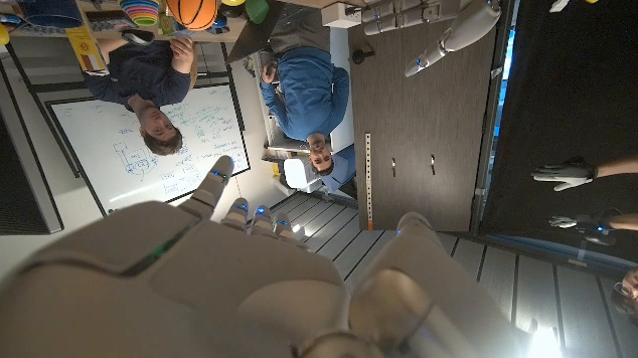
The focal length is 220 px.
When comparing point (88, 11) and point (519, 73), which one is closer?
point (88, 11)

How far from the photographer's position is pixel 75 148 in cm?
131.1

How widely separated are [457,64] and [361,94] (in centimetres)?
55.6

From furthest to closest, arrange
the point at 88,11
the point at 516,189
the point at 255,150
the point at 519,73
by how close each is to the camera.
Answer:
the point at 255,150 > the point at 516,189 > the point at 519,73 > the point at 88,11

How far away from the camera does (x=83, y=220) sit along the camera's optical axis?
58.12 inches

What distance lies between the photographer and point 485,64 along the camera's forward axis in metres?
1.26

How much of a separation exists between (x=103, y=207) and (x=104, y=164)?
0.27 meters

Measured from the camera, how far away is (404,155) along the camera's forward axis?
1.60m

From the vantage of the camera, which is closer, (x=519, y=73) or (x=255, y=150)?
(x=519, y=73)

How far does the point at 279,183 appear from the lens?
2.53 meters

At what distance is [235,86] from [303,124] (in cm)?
93.7

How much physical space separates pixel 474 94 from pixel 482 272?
3.652ft

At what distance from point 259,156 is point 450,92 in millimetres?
1762

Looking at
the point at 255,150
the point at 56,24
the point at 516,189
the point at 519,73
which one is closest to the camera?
the point at 56,24

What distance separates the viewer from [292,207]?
2.59m

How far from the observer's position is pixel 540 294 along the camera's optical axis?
4.584 feet

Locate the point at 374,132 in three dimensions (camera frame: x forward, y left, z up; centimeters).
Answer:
(161.9, -39.8, 30.9)

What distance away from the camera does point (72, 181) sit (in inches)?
55.26

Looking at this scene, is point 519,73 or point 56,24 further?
point 519,73

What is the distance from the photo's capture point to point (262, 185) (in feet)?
8.10

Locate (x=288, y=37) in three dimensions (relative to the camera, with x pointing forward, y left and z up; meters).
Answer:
(1.370, 0.189, 0.793)

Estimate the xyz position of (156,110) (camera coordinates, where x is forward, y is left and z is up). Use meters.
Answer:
(1.260, 0.932, 0.364)

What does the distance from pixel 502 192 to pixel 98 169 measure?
2671 mm
